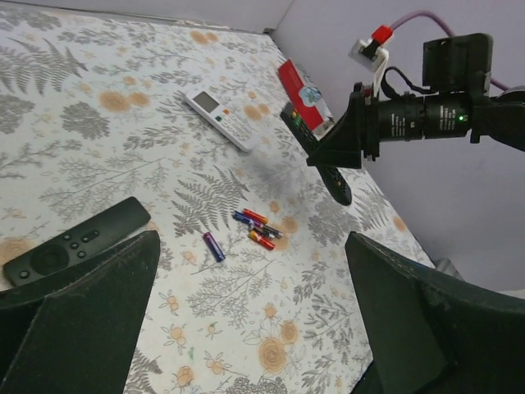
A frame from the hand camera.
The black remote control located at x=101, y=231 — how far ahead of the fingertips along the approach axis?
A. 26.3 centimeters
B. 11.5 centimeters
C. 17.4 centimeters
B

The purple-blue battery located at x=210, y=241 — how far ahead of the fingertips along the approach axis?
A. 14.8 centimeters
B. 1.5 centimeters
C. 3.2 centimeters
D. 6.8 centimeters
A

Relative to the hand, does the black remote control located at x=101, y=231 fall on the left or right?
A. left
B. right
A

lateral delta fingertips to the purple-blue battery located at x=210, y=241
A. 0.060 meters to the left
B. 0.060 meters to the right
A

